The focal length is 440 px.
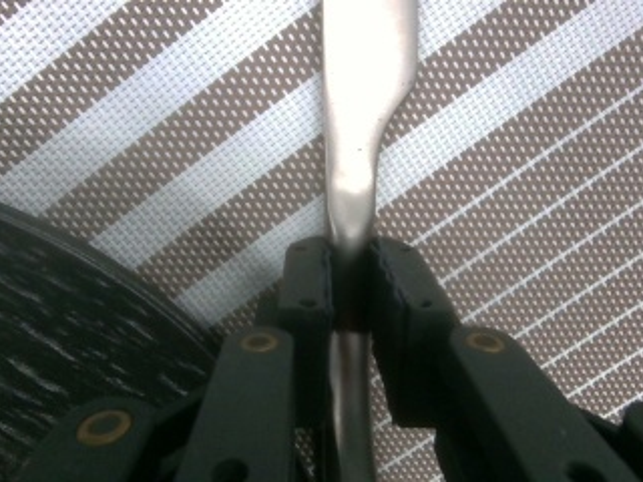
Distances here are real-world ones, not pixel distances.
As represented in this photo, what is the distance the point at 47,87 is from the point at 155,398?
0.07 metres

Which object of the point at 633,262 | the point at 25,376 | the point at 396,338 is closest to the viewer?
the point at 396,338

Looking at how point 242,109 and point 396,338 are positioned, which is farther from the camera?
point 242,109

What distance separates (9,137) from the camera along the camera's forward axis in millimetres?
96

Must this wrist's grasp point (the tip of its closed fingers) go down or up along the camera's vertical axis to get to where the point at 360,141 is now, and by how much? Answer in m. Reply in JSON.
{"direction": "up", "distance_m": 0.025}

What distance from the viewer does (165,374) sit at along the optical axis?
92 mm

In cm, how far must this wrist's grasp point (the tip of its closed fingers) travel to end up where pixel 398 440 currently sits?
5.4

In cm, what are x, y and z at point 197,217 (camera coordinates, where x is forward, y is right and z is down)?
(10.4, -3.0, -0.6)

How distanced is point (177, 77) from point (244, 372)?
0.07 m

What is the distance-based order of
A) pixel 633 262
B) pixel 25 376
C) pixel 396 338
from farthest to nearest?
pixel 633 262 > pixel 25 376 > pixel 396 338

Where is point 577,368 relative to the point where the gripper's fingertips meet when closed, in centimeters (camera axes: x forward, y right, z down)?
(1.2, 6.7, 3.0)

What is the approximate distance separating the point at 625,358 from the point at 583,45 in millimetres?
86

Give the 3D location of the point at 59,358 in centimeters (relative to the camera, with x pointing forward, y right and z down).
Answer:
(9.4, -5.8, 2.6)

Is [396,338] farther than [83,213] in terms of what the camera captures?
No

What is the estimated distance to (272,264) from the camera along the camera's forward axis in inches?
4.29

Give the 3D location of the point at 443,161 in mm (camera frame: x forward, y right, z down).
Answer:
(107, 29, -19)

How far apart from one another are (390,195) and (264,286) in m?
0.04

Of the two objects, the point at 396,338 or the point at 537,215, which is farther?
the point at 537,215

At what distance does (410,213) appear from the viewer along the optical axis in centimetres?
10.9

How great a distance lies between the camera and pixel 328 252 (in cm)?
8.7

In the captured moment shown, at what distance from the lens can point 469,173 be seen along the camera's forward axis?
10.8 cm

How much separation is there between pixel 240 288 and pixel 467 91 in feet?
0.24

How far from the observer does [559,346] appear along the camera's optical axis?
123 millimetres

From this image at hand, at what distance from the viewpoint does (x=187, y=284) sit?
0.11 m

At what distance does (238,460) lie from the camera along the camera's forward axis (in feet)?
0.16

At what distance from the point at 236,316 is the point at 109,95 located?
6.0 cm

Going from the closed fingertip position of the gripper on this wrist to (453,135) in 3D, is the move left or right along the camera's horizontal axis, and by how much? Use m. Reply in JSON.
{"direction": "right", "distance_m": 0.026}
